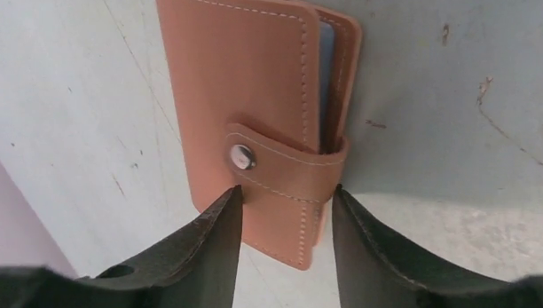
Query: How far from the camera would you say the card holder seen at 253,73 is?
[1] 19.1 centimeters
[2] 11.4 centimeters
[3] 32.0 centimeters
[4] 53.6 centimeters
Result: 2
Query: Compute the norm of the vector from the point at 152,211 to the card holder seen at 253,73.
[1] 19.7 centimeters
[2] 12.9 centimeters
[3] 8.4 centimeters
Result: 1
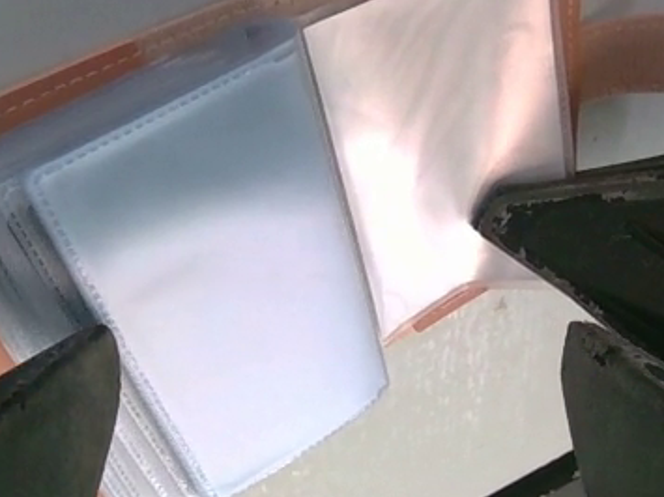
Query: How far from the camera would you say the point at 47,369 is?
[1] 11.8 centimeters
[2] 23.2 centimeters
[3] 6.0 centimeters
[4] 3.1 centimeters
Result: 1
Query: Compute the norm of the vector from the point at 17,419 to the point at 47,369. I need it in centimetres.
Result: 1.6 centimeters.
